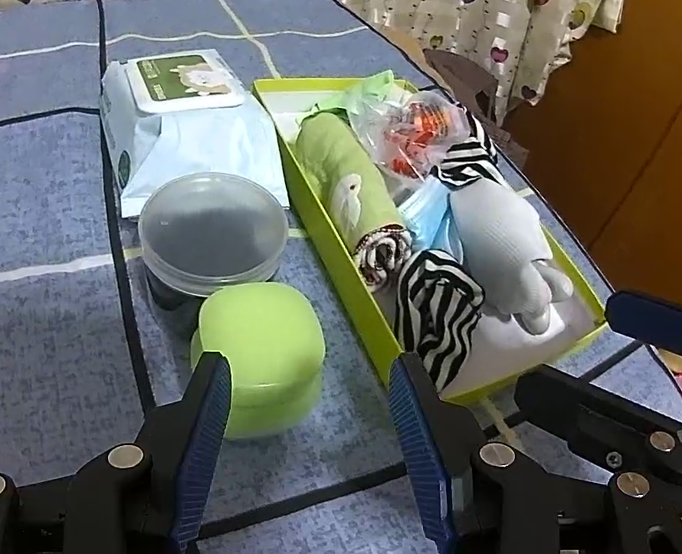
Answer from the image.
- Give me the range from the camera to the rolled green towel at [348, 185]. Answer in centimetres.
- Estimated at 26.1 centimetres.
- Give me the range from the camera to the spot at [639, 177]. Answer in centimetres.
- Estimated at 88.0 centimetres.
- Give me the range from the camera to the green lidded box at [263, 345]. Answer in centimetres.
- Estimated at 17.6 centimetres.
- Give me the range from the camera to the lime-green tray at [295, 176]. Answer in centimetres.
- Estimated at 29.6 centimetres.
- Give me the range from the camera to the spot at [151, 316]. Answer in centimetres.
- Estimated at 23.5 centimetres.
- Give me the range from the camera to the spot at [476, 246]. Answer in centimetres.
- Estimated at 27.5 centimetres.
